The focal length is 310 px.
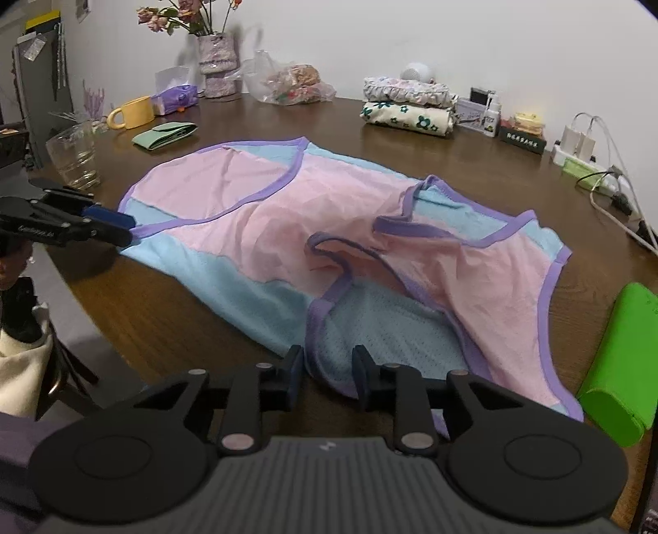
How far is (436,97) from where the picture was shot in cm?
43.3

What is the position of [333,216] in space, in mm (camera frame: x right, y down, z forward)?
(2, -55, 263)

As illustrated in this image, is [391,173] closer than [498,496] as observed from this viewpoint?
No

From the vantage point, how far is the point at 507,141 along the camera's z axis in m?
0.507

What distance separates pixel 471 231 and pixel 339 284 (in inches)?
5.38

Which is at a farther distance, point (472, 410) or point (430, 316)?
point (430, 316)

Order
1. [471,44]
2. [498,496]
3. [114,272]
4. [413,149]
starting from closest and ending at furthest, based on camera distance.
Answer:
[498,496] < [114,272] < [413,149] < [471,44]

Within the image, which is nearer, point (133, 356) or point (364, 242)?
point (133, 356)

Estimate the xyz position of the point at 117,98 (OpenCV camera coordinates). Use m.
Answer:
(-1.251, -1.062, 1.218)

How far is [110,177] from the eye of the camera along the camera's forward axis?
38.1cm

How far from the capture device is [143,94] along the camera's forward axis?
110.2 cm

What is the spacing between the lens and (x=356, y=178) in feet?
1.063

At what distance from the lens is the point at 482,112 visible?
0.518 meters

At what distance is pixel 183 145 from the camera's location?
1.487ft

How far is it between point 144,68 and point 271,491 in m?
1.669

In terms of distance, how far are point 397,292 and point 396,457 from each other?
6.04 inches

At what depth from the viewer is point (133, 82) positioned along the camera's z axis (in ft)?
3.548

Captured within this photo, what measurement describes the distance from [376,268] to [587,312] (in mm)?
188

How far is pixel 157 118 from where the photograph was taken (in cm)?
66.8

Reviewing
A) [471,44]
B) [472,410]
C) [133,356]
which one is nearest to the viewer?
[472,410]

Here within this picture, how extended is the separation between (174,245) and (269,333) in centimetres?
13.2

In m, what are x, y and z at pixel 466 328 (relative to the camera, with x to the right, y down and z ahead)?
(0.083, 0.030, 0.171)

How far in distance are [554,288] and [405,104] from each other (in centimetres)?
41.3
